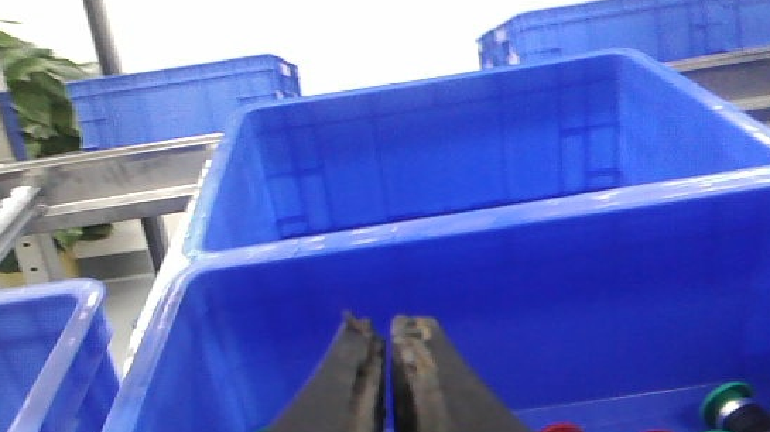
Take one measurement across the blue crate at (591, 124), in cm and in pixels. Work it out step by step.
True span ≈ 42.8 cm
Edges: (206, 184), (731, 107)
Apparent span = √((731 - 206)² + (184 - 107)²) = 531 px
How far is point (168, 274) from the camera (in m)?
0.454
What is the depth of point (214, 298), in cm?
44.5
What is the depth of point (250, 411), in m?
0.487
